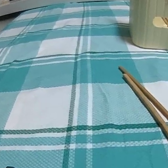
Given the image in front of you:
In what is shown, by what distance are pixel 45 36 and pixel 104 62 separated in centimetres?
19.0

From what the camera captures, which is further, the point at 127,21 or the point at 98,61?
the point at 127,21

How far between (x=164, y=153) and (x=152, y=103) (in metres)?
0.073

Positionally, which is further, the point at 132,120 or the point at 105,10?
the point at 105,10

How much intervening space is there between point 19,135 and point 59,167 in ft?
0.209

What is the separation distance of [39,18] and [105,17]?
0.746ft

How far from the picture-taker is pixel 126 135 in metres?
0.171

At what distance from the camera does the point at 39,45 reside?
37.6 centimetres

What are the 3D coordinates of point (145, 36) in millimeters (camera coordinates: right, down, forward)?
(113, -93, 321)

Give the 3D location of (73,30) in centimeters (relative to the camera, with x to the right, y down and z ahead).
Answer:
(-2.6, -13.5, 43.6)

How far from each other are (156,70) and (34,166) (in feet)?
0.731

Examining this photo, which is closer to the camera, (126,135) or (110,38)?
(126,135)

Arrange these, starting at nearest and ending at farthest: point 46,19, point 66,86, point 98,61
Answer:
point 66,86 < point 98,61 < point 46,19

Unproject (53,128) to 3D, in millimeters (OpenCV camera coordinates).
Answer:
(-34, 47, 187)

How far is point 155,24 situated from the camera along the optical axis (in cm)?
30.9

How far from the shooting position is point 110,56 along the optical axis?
310 mm

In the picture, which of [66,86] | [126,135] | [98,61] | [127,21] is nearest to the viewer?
[126,135]

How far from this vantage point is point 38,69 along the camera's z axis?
29.4 cm

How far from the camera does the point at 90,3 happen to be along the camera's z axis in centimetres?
70.0

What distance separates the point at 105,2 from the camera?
712 mm

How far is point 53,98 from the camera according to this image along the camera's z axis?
228 millimetres

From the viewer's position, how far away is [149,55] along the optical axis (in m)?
0.307
